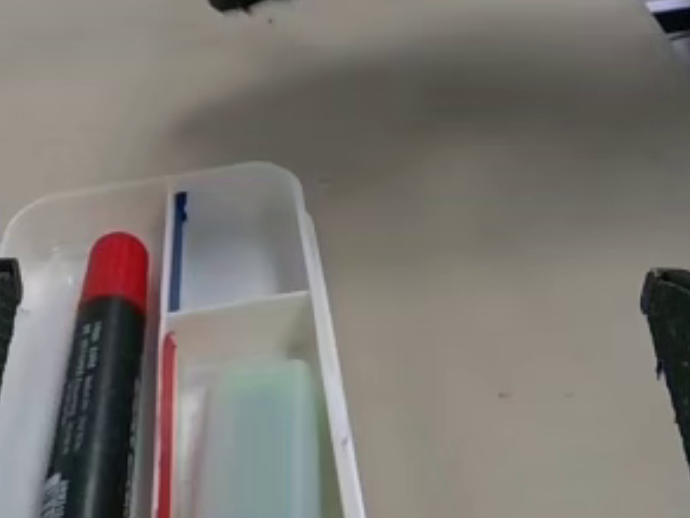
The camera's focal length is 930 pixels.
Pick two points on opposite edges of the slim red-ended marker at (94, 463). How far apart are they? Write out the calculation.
Physical size ≈ 1.6 cm
Opposite edges: (49, 459), (132, 467)
Apparent size = sqrt((132 - 49)^2 + (467 - 459)^2) = 83 px
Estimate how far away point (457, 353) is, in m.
0.21
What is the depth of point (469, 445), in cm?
18.8
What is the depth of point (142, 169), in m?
0.29
